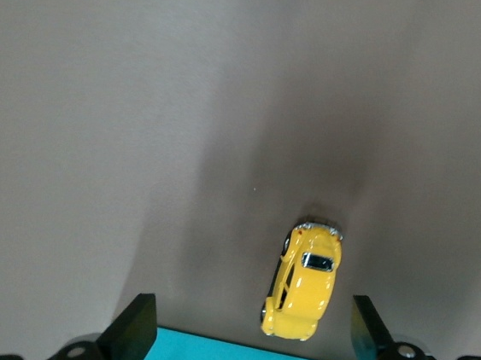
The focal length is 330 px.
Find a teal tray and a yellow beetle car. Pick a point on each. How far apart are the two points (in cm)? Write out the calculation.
Teal tray: pixel (223, 357), depth ≈ 28.1 cm
Yellow beetle car: pixel (303, 280), depth ≈ 25.6 cm
Gap in the image plane ≈ 9.9 cm
Depth gap = 28.1 - 25.6 = 2.5 cm
Total distance = √(gap in the image plane² + depth gap²) = √(9.9² + 2.5²) = 10.2 cm
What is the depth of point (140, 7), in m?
0.223
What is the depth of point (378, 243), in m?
0.293
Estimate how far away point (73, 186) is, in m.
0.250
